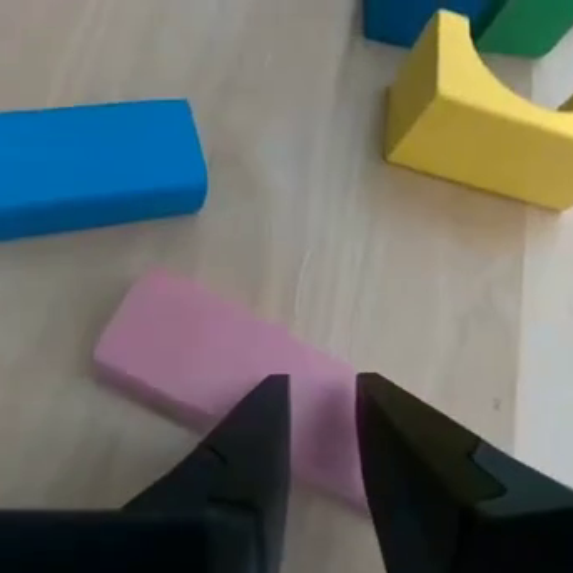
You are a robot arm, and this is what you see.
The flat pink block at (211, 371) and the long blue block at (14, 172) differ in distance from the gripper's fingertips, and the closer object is the flat pink block.
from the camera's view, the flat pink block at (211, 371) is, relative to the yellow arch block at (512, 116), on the left.
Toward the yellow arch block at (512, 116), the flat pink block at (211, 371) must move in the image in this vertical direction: up.
